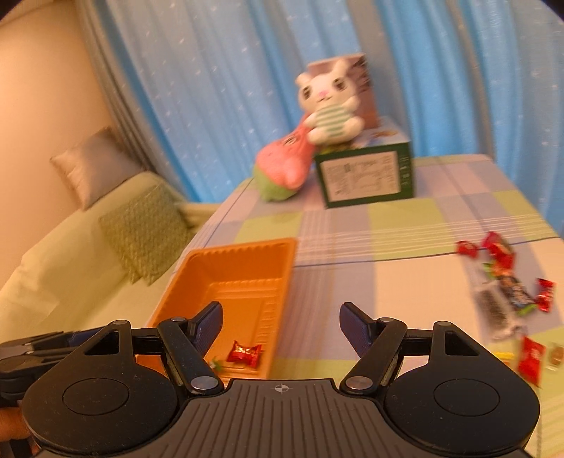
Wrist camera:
(1) What distance is there between the tablecloth @ (388, 275) and the point at (345, 368)? (Unit: centimeters) A rough figure will do. Write numbers in words.
Solution: sixteen centimetres
(2) Work out how far the point at (379, 254) is from the camera's viewpoint. (Unit: centimeters) A rough figure will do. Write numbers in words.
Solution: forty-two centimetres
(3) For this photo, is the point at (345, 368) or the tablecloth @ (388, 275) closer to the camera?
Solution: the point at (345, 368)
(4) Find the depth of the point at (94, 58). (Unit: centimeters) A rough figure will do. Write numbers in words.
Solution: ninety-nine centimetres
(5) Of the point at (179, 195) and the point at (247, 415), is the latter farther from the camera? (Y/N)
Solution: N
(6) Find the distance between the point at (179, 195) and the point at (379, 254). (Unit: centimeters) A rough figure will do. Write numbers in words.
Solution: one hundred thirty-five centimetres
(7) Estimate, in the real 3D scene, the distance from the point at (94, 58) to the point at (396, 259). (Unit: centimeters) A rough figure will do. Write numbers in words.
Solution: one hundred eighty-four centimetres
